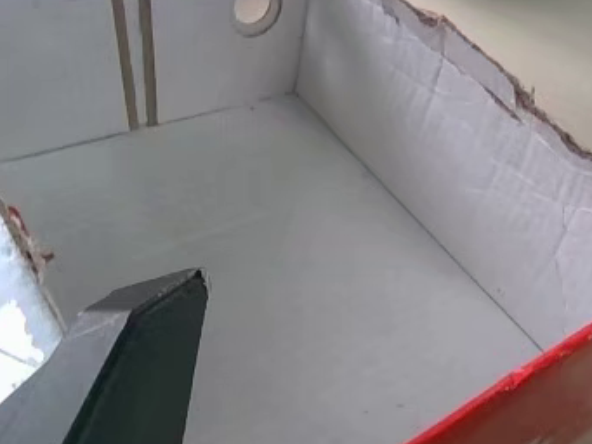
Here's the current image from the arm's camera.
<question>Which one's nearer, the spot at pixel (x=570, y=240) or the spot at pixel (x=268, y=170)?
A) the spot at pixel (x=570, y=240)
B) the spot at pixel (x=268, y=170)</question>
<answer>A)</answer>
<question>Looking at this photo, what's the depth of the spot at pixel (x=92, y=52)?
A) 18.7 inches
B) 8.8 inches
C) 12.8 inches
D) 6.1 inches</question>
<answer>B)</answer>
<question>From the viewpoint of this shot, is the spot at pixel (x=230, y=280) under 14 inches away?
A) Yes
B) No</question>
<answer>A)</answer>
